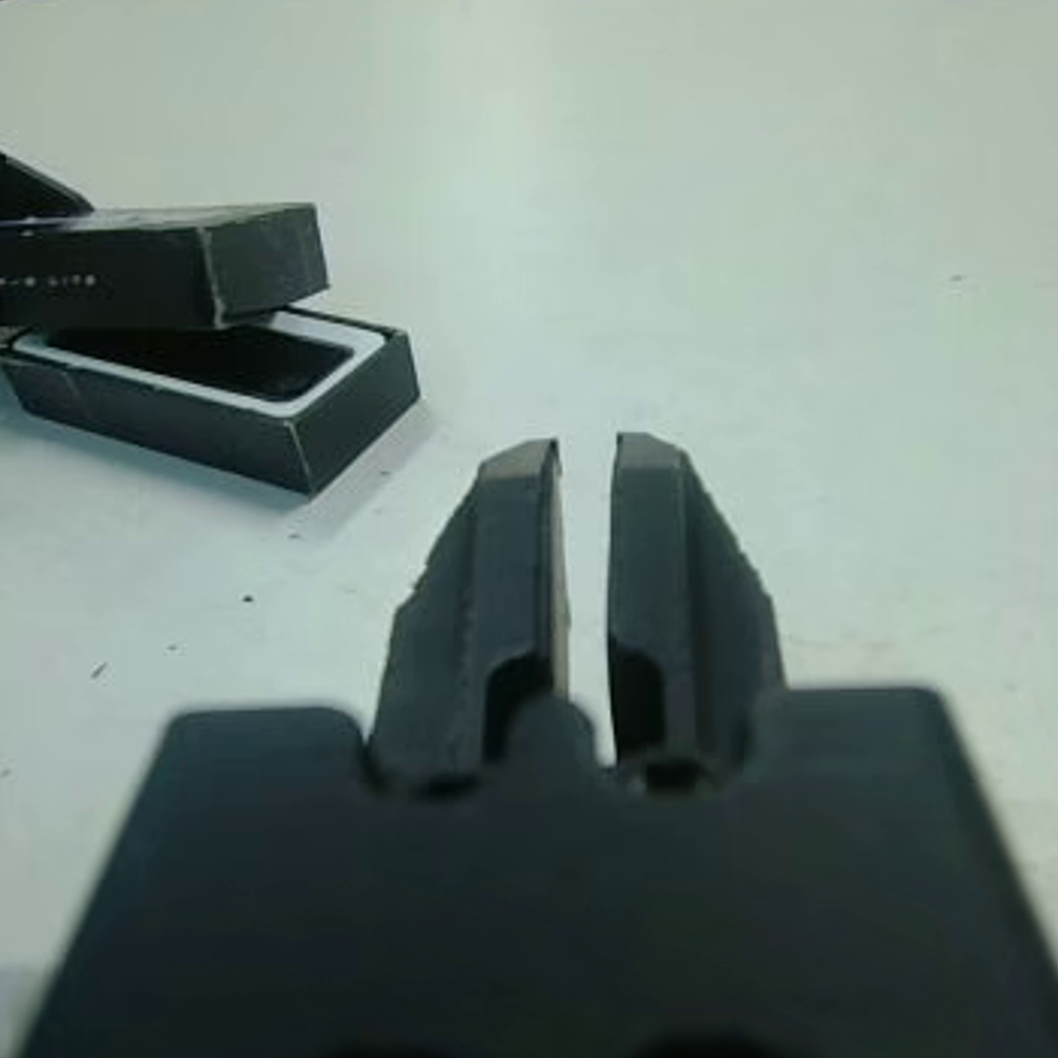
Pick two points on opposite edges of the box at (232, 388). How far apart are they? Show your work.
Actual size ≈ 11.2 cm
Edge pixels: (2, 342), (397, 421)
Size in pixels = √((397 - 2)² + (421 - 342)²) = 403 px
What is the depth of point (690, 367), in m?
0.261
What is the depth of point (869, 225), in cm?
32.2
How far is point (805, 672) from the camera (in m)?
0.175
